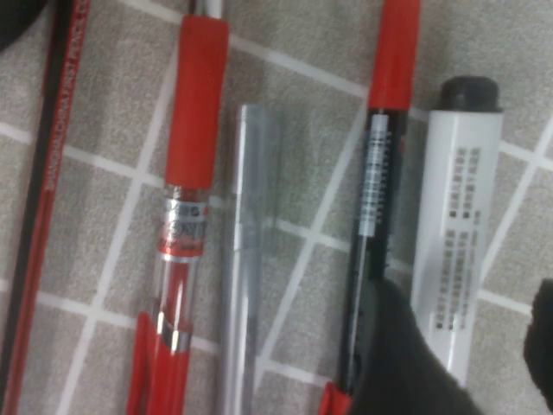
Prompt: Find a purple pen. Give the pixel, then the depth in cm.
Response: No purple pen visible.

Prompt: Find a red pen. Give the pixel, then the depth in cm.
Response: (186, 199), 12 cm

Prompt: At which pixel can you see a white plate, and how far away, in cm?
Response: No white plate in view.

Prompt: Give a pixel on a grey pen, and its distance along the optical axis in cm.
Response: (246, 258), 13 cm

